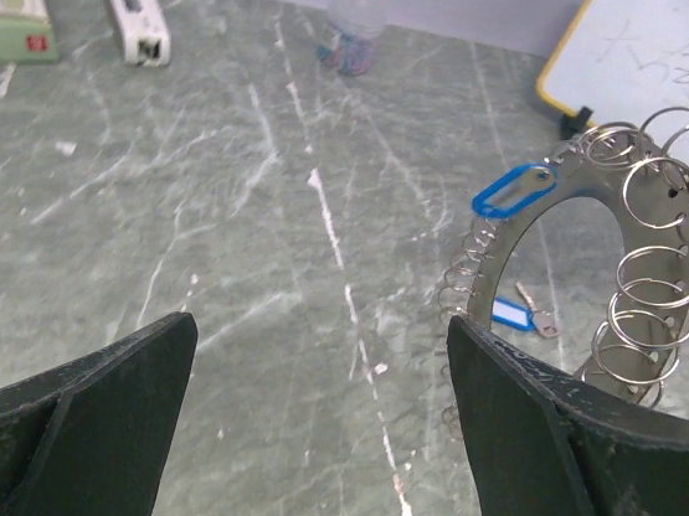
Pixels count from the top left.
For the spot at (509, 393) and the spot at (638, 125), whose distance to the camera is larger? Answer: spot at (638, 125)
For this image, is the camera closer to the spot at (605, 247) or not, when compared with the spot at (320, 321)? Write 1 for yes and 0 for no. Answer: 0
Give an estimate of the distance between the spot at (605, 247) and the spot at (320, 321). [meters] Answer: 0.309
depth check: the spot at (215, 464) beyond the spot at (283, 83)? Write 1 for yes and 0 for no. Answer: 0
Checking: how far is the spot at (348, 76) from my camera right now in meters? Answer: 0.502
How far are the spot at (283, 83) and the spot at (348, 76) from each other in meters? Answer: 0.078
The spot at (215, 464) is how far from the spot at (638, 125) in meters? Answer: 0.570
